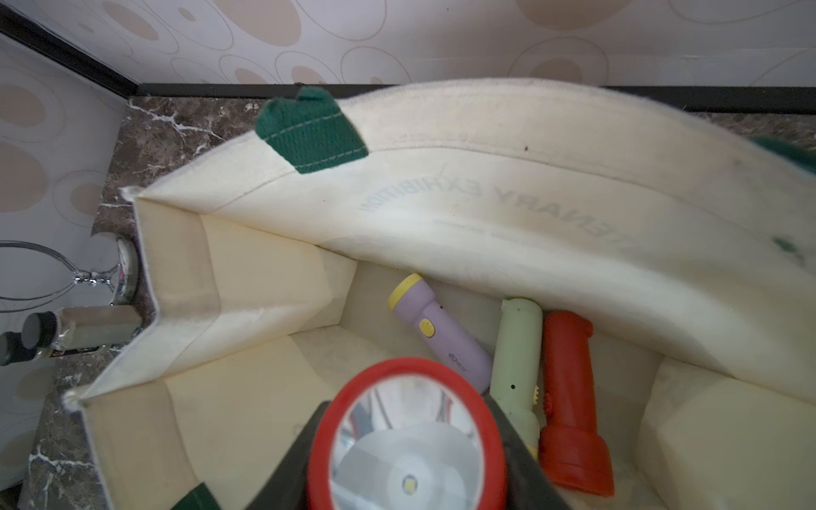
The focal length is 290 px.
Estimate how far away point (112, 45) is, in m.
0.457
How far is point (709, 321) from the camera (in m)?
0.138
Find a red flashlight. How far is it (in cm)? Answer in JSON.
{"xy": [570, 406], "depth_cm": 21.5}
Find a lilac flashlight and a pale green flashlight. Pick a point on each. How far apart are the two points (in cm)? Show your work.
Lilac flashlight: at (439, 328), depth ≈ 26.4 cm
Pale green flashlight: at (517, 353), depth ≈ 23.7 cm
Offset across the image ≈ 6.3 cm
Depth offset = 26.4 − 23.7 = 2.7 cm
Distance = √(offset across the image² + depth offset²) = √(6.3² + 2.7²) = 6.9 cm
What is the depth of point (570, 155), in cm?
10.2
